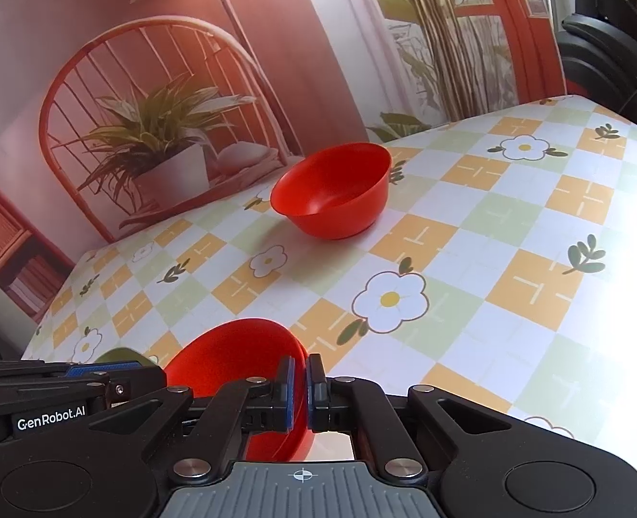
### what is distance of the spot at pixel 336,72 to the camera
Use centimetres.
50.3 centimetres

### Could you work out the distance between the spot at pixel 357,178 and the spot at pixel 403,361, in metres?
0.205 metres

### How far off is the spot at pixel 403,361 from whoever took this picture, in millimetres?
219 millimetres

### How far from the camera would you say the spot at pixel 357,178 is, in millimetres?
362 millimetres

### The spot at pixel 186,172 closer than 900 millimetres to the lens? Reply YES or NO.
YES

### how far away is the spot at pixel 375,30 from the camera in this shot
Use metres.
0.461 metres

